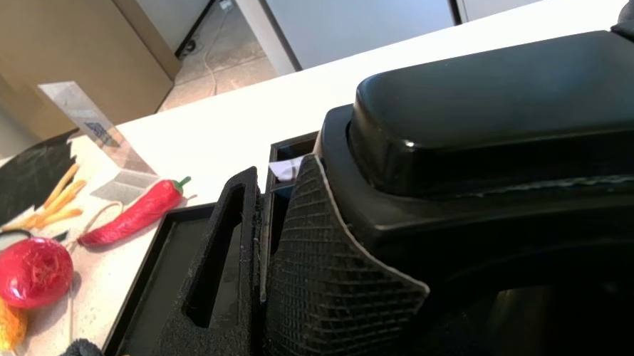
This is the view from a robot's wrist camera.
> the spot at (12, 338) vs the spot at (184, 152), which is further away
The spot at (184, 152)
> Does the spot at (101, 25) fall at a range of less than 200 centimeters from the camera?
No
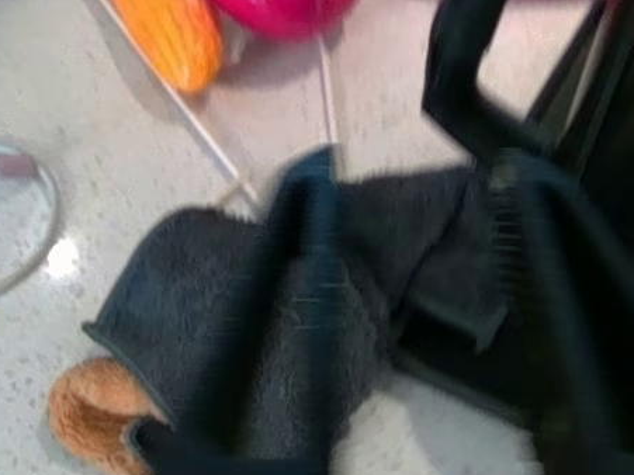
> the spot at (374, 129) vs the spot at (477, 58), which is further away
The spot at (374, 129)
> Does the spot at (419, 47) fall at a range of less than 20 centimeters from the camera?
No
